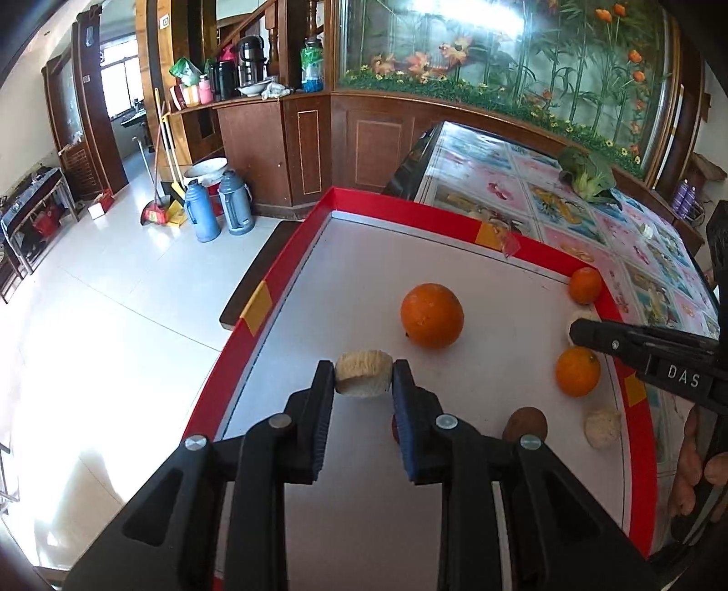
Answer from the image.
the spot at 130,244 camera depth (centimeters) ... 143.5
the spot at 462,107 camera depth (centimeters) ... 98.0
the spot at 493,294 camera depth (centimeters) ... 18.7
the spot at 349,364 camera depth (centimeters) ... 11.6
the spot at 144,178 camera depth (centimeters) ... 223.2
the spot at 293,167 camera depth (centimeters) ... 131.2
